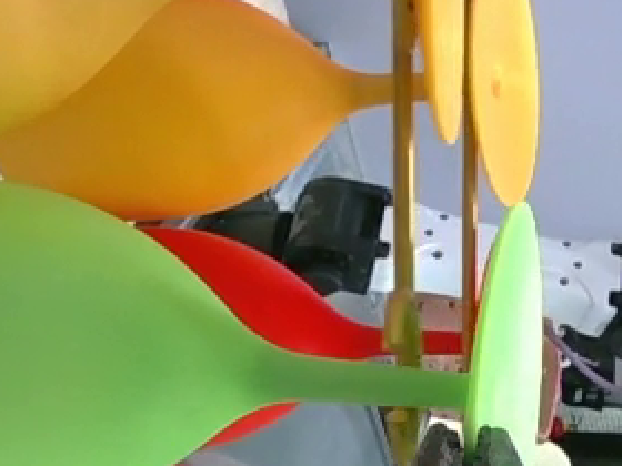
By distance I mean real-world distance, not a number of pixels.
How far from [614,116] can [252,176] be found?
692 millimetres

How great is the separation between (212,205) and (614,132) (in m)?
0.700

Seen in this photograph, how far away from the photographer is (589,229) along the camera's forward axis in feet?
3.230

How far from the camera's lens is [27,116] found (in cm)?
18.8

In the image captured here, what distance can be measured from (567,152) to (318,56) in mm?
703

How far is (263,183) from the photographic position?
30.3 centimetres

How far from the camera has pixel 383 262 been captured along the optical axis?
664mm

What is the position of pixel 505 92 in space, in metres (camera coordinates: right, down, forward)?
(0.058, -0.042, 0.261)

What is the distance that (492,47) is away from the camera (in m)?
0.246

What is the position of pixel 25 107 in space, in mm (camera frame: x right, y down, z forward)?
(-54, -23, 183)

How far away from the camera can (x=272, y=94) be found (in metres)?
0.280

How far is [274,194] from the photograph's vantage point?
80.6 cm

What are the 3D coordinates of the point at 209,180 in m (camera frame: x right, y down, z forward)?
(-0.031, -0.016, 0.293)

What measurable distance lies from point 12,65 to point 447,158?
821mm

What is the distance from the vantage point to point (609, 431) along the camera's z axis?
499.5cm

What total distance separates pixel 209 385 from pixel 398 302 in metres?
0.043

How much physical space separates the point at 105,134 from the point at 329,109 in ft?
0.224

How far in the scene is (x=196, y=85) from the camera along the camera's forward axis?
0.909ft
